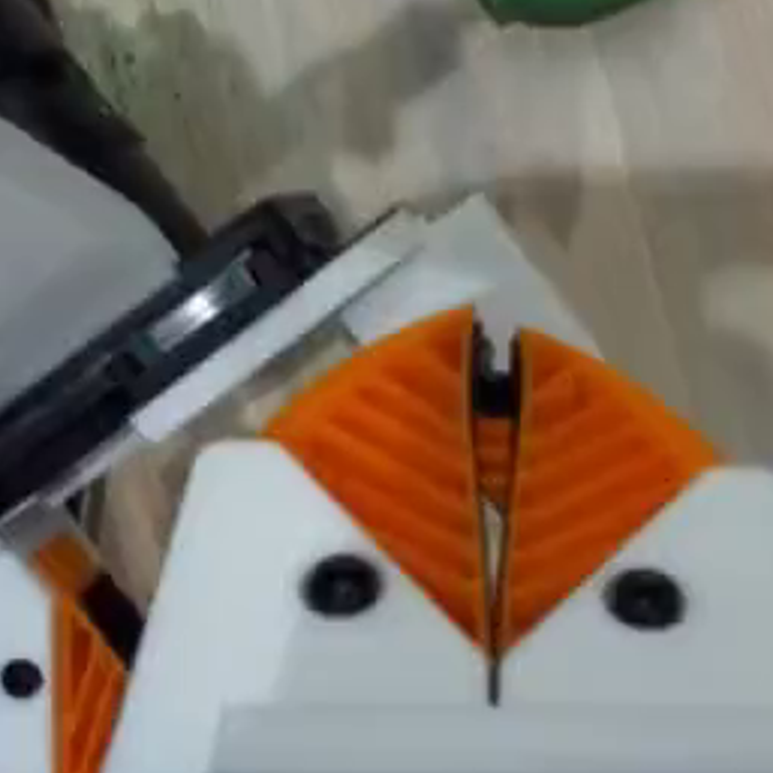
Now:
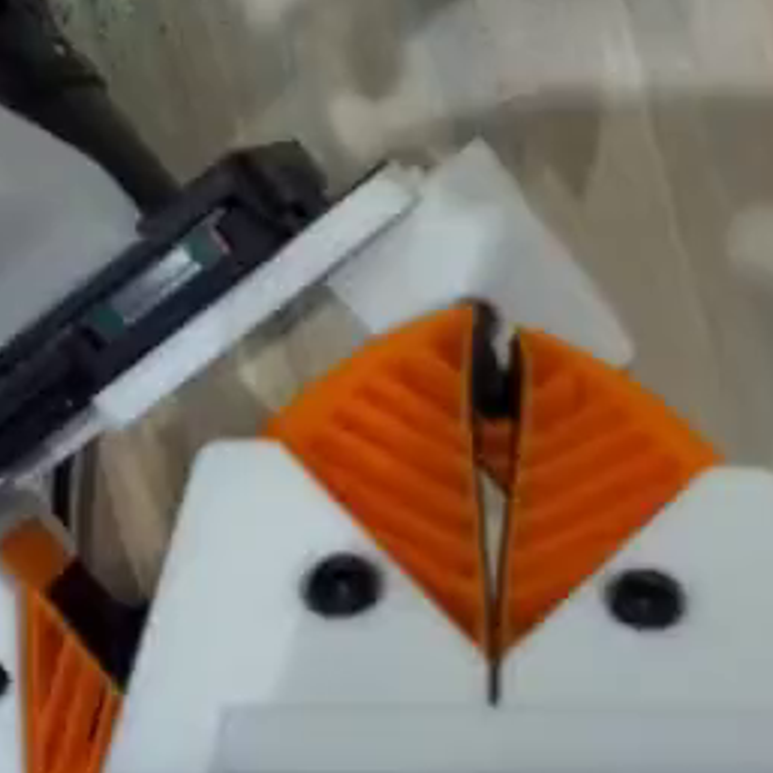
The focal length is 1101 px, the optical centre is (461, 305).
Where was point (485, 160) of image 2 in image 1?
[482, 210]
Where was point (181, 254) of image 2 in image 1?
[214, 289]
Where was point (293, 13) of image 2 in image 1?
[300, 81]
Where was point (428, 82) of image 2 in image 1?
[424, 148]
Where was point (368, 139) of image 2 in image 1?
[370, 198]
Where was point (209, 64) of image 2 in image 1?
[221, 130]
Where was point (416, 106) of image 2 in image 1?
[414, 169]
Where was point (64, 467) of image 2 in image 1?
[79, 498]
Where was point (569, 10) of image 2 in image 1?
[555, 82]
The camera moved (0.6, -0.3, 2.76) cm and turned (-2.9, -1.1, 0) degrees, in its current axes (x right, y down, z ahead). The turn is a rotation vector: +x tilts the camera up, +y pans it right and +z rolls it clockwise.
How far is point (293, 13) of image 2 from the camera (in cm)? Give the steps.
Match in image 1: (300, 81)
Lens distortion: small
Without the rotation = (300, 81) rotated by (2.9, 1.1, 0) degrees = (320, 23)
Shift in x = 320 − 293 = 27 px
Pixels from centre = 320 − 461 = -141 px
Depth = (focal length × move right − pixels from centre × move ahead) ÷ shift = (1101 × 0.6 − (-141) × 2.76) ÷ 27 = (660.6 − (-389.16)) ÷ 27 = 1049.76 ÷ 27 = 38.9 cm
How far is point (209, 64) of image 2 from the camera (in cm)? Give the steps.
Match in image 1: (221, 130)
Lens distortion: small
Without the rotation = (221, 130) rotated by (2.9, 1.1, 0) degrees = (241, 73)
Shift in x = 241 − 209 = 32 px
Pixels from centre = 241 − 461 = -220 px
Depth = (focal length × move right − pixels from centre × move ahead) ÷ shift = (1101 × 0.6 − (-220) × 2.76) ÷ 32 = (660.6 − (-607.2)) ÷ 32 = 1267.8 ÷ 32 = 39.6 cm
